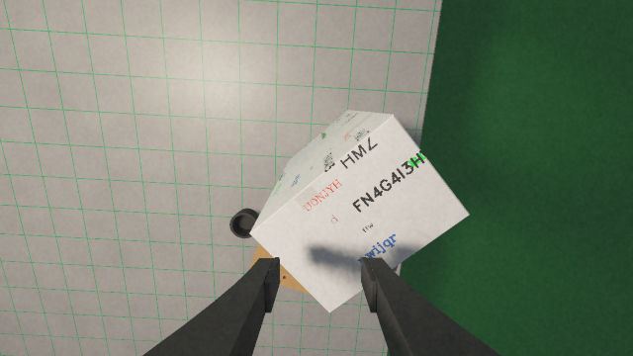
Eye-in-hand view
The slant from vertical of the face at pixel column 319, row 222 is 90°.
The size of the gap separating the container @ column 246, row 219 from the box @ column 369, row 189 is 3.4 inches.
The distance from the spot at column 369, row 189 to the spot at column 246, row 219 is 10.9 inches.
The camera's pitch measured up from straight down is 15°.
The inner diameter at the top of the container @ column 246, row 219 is 1.3 inches.
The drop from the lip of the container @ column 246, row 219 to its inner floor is 0.7 inches.
